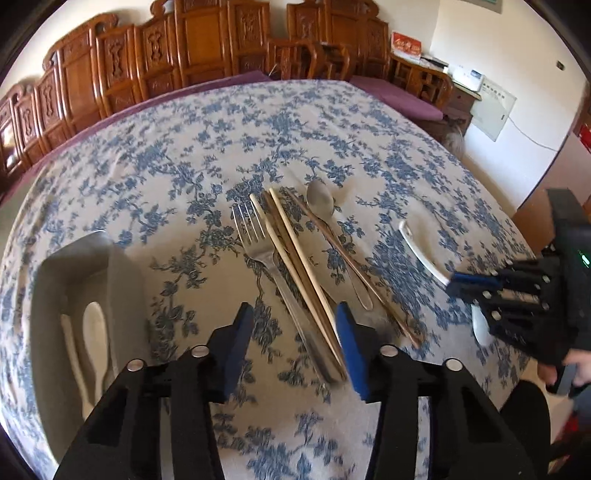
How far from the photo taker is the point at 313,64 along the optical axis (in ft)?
1.84

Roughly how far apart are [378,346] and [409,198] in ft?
0.80

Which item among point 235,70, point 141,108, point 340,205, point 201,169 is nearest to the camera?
point 340,205

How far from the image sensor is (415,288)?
0.20 meters

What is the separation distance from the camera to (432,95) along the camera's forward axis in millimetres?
885

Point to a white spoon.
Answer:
(94,332)

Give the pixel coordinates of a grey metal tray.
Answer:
[44, 295]

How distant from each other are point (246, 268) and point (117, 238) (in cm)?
16.4

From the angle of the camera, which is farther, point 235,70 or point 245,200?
point 235,70

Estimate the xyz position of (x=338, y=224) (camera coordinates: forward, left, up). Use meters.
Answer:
(0.230, -0.044, 0.027)

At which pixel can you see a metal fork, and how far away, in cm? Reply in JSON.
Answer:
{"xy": [258, 243], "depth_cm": 20.9}

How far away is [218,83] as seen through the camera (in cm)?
80.9

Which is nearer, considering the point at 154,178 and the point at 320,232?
the point at 320,232

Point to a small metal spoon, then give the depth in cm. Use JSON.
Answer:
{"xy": [321, 206], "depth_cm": 23.6}

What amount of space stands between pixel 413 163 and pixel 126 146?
20.34 inches

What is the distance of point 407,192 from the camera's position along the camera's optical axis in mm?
269

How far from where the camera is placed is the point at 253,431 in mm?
123

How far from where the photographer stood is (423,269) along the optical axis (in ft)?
0.68

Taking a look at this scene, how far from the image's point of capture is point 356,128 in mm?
361

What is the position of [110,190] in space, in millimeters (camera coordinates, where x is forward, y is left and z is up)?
(242, 270, 89)

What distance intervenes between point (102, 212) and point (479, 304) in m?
0.44
